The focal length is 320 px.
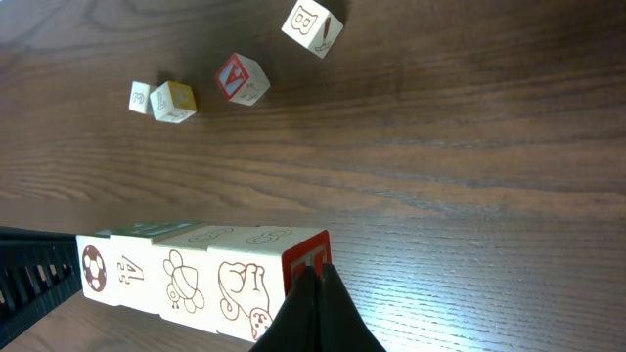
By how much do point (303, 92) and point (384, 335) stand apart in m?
0.205

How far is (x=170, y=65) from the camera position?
13.79 inches

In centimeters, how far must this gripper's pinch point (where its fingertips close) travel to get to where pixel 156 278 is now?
6.2

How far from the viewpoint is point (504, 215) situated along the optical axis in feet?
0.663

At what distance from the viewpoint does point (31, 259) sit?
5.61 inches

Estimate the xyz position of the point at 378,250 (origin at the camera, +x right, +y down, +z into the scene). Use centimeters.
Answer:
(5.2, 5.8, 24.2)

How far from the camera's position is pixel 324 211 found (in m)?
0.264

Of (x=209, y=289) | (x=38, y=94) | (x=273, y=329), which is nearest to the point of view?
(x=273, y=329)

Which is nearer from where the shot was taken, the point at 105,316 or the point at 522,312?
the point at 522,312

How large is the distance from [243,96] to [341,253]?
0.158 meters

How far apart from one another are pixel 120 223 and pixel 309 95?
30.5 centimetres

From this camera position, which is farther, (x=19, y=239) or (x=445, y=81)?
(x=445, y=81)

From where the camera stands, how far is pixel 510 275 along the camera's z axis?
0.201 m

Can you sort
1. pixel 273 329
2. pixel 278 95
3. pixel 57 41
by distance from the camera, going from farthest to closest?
pixel 57 41 → pixel 278 95 → pixel 273 329

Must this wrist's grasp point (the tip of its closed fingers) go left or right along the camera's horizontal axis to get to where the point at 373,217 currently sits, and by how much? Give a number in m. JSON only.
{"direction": "right", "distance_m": 0.049}

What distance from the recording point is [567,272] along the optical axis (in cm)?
18.7

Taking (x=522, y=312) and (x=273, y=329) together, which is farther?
(x=522, y=312)

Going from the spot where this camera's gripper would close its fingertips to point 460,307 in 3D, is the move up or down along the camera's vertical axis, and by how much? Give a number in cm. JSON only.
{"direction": "down", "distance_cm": 5.6}

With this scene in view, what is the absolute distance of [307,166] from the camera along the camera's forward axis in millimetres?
270

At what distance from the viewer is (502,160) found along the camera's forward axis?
0.662ft

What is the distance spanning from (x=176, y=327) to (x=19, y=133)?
463 millimetres

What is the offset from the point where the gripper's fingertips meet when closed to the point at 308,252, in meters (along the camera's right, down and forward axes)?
(0.000, -0.009, 0.009)

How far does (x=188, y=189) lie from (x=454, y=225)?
0.262 m

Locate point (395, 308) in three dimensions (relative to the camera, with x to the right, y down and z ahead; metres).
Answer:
(0.064, 0.100, 0.237)

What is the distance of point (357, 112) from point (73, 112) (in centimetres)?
43.0

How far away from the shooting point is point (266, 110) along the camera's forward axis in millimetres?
289

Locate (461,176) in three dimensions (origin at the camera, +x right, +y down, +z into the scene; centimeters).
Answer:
(10.2, 0.1, 21.4)
